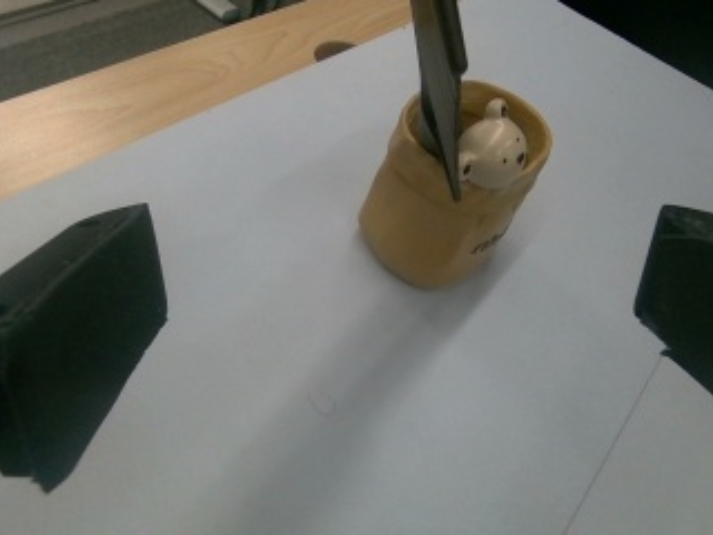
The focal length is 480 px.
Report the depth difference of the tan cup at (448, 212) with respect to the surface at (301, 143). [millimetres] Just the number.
-96
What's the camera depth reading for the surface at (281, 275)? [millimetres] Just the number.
250
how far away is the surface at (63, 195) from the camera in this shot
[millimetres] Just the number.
257
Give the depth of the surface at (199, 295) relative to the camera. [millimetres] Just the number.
236
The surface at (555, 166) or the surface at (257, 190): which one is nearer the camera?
surface at (257, 190)
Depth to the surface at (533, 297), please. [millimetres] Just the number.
268
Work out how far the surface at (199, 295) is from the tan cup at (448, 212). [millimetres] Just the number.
125
